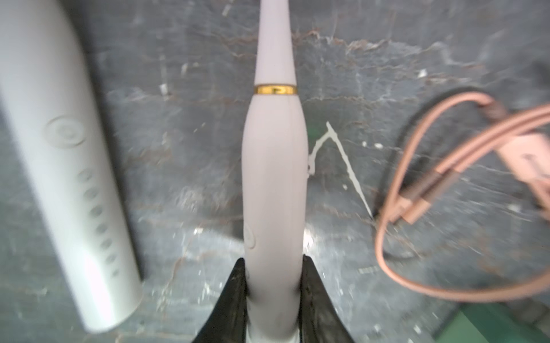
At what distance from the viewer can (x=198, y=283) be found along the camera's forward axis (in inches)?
4.58

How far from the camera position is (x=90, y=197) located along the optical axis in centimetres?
8.0

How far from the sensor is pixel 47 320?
0.12m

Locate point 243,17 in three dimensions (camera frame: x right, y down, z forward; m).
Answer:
(-0.013, -0.057, 0.080)

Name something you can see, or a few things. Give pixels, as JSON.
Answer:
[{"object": "toothbrush", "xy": [273, 165]}, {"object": "gold ring", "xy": [275, 88]}]

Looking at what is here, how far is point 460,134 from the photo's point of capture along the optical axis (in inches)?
3.78

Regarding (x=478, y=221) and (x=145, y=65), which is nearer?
(x=145, y=65)

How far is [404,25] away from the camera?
0.270ft

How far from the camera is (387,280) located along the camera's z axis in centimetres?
12.0

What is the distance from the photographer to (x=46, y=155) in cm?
7.2

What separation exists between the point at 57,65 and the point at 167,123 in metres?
0.04

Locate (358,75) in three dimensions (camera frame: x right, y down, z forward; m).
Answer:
(0.038, -0.038, 0.087)

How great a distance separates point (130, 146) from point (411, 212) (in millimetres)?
144

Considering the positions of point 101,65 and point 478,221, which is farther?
point 478,221

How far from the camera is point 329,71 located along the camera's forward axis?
87 mm

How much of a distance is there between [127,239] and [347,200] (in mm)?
114

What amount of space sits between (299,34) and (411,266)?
5.41 inches
